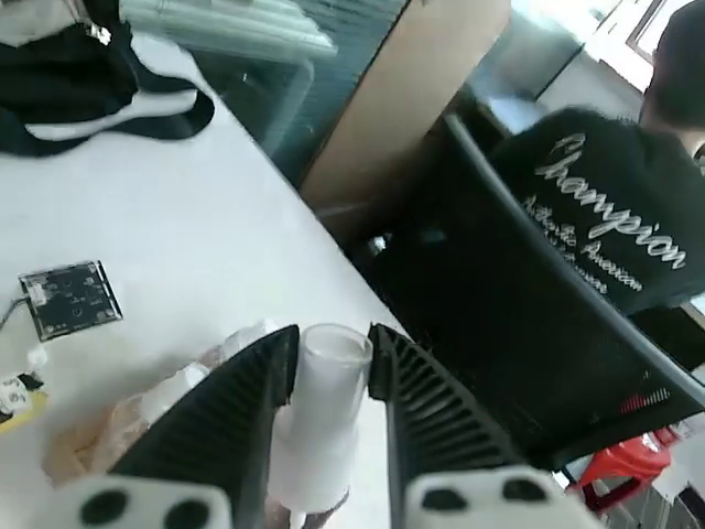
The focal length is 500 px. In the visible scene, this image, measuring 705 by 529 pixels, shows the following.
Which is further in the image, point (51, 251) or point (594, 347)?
point (594, 347)

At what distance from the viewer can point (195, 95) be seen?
647mm

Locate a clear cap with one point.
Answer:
(328, 408)

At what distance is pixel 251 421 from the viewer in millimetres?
95

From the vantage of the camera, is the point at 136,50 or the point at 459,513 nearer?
the point at 459,513

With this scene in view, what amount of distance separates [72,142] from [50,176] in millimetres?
56

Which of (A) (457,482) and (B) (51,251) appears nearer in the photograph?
(A) (457,482)

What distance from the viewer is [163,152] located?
0.57m

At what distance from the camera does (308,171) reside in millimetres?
1339

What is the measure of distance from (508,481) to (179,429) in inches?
2.31

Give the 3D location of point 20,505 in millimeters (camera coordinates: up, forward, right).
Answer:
(-156, 319, -221)

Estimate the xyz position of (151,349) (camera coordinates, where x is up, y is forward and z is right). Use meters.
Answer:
(-0.073, 0.426, -0.179)

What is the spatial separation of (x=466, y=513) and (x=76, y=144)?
566 mm

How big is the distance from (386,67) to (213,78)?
16.66 inches

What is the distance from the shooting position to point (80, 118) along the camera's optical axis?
0.54m

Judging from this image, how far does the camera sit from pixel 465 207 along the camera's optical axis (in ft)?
2.25

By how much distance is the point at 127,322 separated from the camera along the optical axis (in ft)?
1.41

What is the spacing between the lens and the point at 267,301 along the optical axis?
1.695 ft
